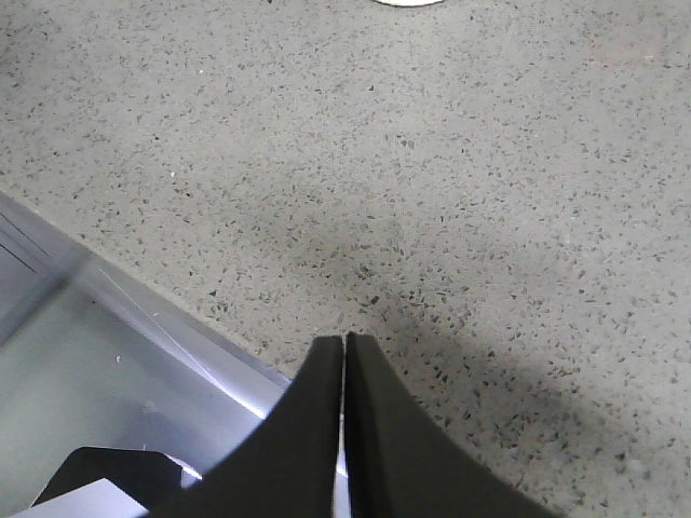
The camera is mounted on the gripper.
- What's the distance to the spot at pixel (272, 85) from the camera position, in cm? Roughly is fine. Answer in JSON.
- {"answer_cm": 27}
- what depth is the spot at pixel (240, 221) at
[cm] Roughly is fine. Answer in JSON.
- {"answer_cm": 23}
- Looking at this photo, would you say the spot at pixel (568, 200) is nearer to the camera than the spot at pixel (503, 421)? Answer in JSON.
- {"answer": false}
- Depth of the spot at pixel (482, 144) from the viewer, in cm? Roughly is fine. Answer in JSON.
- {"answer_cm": 25}
